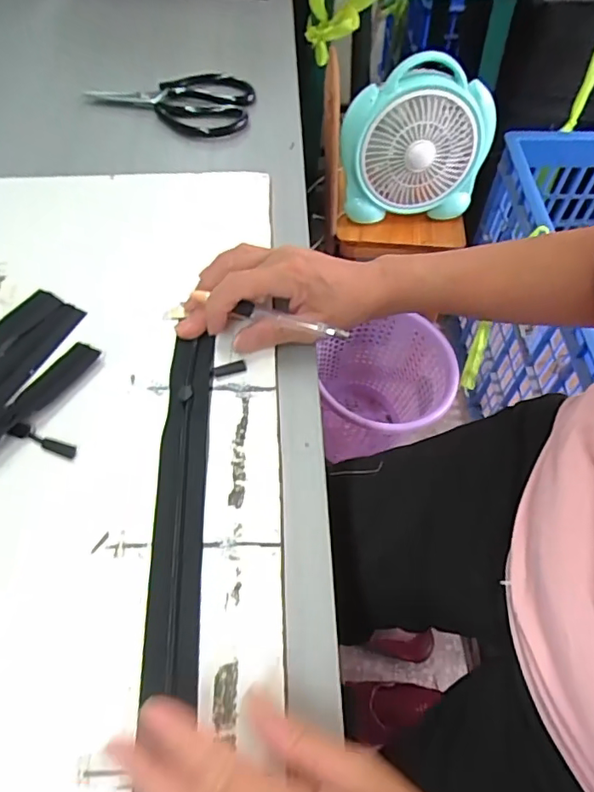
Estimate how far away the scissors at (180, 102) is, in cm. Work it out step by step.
Opposite edges: (85, 99), (255, 99)
Real size parallel to the image plane ≈ 18.8 cm
Size in the image = 255 − 85 = 170 px
Focal length ≈ 530 px
Depth = focal length × real size / size in the image = 530 × 18.8 / 170 = 58.6 cm
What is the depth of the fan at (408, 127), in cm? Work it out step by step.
Opposite edges: (432, 50), (432, 220)
Real size parallel to the image plane ≈ 27.9 cm
Size in the image = 220 − 50 = 170 px
Depth = focal length × real size / size in the image = 530 × 27.9 / 170 = 87.0 cm
